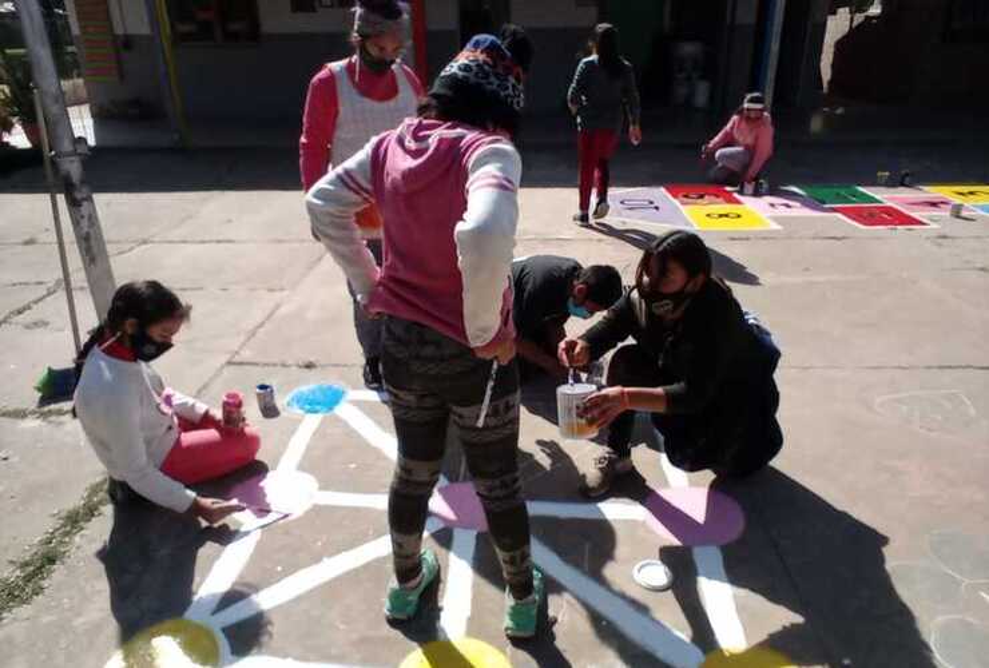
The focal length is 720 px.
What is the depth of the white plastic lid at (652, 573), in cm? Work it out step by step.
Opposite edges: (632, 575), (673, 575)
Actual size ≈ 14.7 cm
Size in pixels = 673 - 632 = 41 px
Depth = focal length · actual size / size in pixels = 720 · 14.7 / 41 = 258.1 cm
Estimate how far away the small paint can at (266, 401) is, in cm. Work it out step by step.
Opposite edges: (262, 382), (271, 418)
Actual size ≈ 19.0 cm
Size in pixels = √((271 - 262)² + (418 - 382)²) = 37 px
Depth = focal length · actual size / size in pixels = 720 · 19.0 / 37 = 369.7 cm
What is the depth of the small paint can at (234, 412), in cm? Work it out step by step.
Opposite edges: (231, 391), (234, 428)
Actual size ≈ 15.7 cm
Size in pixels = √((234 - 231)² + (428 - 391)²) = 37 px
Depth = focal length · actual size / size in pixels = 720 · 15.7 / 37 = 305.5 cm
